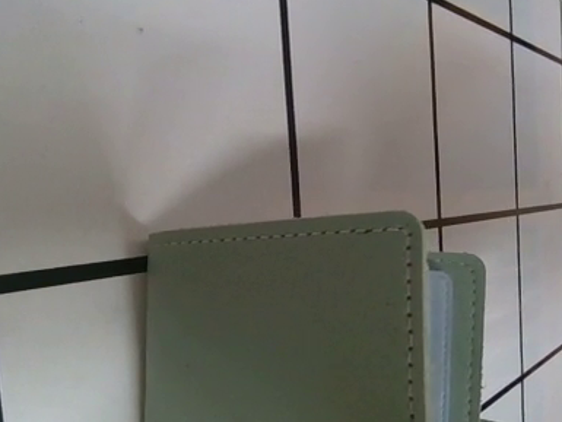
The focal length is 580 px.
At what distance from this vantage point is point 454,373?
5.39 inches

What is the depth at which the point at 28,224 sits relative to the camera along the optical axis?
0.123 metres

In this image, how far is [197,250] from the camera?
132 millimetres

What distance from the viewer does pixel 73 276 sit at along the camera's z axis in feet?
0.427

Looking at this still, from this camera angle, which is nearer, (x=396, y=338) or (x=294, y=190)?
(x=396, y=338)

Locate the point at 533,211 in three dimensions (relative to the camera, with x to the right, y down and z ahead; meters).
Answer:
(0.159, 0.000, 0.359)

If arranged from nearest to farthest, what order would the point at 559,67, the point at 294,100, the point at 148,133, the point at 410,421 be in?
1. the point at 410,421
2. the point at 148,133
3. the point at 294,100
4. the point at 559,67

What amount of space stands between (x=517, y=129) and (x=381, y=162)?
0.506ft

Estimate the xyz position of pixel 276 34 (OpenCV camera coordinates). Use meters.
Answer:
(-0.001, -0.055, 0.186)

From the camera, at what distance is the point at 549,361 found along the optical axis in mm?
379

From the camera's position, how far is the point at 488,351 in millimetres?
301

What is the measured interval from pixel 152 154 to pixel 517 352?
271 millimetres

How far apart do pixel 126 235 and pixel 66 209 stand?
16 mm

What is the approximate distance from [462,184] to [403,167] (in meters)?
0.056

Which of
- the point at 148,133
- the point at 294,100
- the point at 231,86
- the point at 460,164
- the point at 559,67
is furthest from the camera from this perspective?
the point at 559,67

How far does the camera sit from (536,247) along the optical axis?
363 mm

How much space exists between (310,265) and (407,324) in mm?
23

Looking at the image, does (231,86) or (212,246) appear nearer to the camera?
(212,246)

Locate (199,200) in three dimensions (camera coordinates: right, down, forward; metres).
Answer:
(-0.022, -0.003, 0.159)

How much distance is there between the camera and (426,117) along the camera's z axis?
0.258 m

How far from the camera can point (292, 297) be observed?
0.115 m

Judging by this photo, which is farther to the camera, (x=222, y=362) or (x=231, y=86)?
(x=231, y=86)

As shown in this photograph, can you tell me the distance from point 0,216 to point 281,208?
8.6 cm
